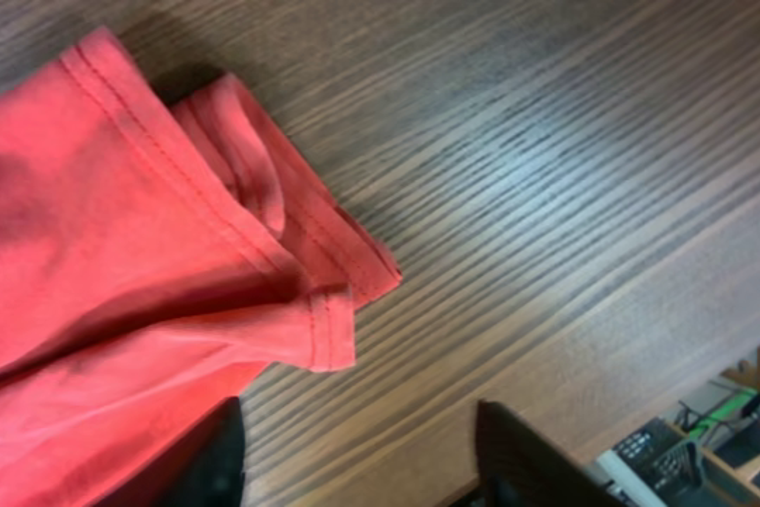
[request] What's the sideways correction so the jaws line up with the red cloth at <151, 259>? Write numbers in words.
[reply] Left: seven centimetres
[request] Compute the distance along the gripper's forward axis from the finger tips to the red cloth at <151, 259>. Write numbers in words.
[reply] Seven centimetres
